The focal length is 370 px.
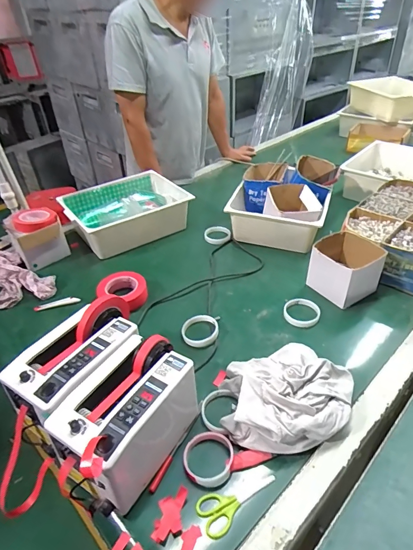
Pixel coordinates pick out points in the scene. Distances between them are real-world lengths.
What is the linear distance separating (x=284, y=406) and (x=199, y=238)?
65.2cm

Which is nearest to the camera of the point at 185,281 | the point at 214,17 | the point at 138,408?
the point at 138,408

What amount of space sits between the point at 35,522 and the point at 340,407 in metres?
1.01

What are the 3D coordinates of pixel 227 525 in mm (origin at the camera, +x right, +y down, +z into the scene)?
(31, 369, 541)

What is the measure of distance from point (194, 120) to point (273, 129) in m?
0.82

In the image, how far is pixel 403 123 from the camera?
5.589 feet

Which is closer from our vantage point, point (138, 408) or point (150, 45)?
point (138, 408)

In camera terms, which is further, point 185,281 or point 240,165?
point 240,165

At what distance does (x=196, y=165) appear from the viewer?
5.008 ft

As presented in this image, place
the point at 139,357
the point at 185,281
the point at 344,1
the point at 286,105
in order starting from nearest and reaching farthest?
the point at 139,357 → the point at 185,281 → the point at 286,105 → the point at 344,1

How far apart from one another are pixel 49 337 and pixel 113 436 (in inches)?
9.72

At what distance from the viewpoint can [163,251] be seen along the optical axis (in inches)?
44.80

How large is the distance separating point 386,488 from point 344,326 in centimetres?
34.6

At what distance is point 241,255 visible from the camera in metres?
1.09

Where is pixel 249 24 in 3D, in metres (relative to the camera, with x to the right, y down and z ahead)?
(0.211, -1.228, 1.800)

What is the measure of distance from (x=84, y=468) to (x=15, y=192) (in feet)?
2.97

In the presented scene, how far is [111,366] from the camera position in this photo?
2.012 feet

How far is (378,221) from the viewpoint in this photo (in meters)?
1.01

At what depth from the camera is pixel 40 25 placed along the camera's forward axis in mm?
1937

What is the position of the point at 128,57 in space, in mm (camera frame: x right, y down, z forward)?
(-247, -692, 1169)

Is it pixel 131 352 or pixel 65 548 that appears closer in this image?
pixel 131 352

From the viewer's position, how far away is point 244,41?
6.091ft

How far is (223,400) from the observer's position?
0.71 m
